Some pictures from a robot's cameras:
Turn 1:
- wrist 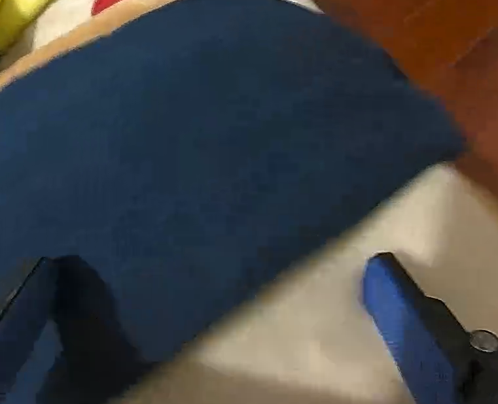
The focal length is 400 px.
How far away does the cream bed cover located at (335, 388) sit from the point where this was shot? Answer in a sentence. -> From where the picture was taken, the cream bed cover located at (335, 388) is about 100 millimetres away.
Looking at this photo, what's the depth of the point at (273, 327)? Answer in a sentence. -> The z-distance from the camera to the point at (273, 327) is 107 millimetres.
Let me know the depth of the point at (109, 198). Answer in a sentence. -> In this image, the depth of the point at (109, 198) is roughly 123 millimetres.
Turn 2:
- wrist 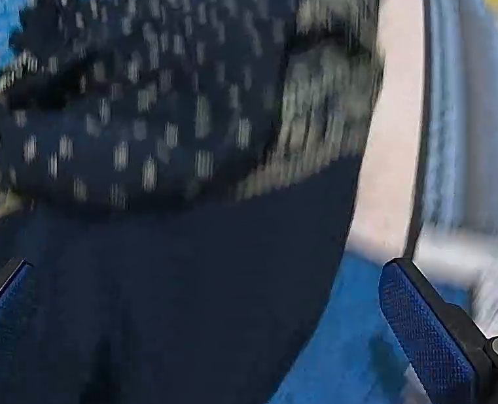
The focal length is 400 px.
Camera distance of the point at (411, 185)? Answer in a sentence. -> The point at (411, 185) is at a depth of 235 millimetres.
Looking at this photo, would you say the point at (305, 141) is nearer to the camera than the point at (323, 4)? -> Yes
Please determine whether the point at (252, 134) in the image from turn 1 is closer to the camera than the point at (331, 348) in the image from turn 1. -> No
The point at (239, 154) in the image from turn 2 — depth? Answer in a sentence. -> Looking through the camera, the point at (239, 154) in the image from turn 2 is about 238 millimetres away.
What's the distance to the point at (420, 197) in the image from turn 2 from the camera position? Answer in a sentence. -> The point at (420, 197) in the image from turn 2 has a depth from the camera of 231 millimetres.
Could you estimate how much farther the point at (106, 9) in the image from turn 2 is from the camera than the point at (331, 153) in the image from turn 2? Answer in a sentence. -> Taking the point at (331, 153) in the image from turn 2 as the reference, the point at (106, 9) in the image from turn 2 is farther away by 158 millimetres.
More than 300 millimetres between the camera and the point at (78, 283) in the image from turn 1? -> No
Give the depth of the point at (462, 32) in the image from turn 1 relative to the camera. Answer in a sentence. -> The depth of the point at (462, 32) in the image from turn 1 is 588 millimetres.
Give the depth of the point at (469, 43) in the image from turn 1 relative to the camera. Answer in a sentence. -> The point at (469, 43) in the image from turn 1 appears at a camera distance of 581 millimetres.
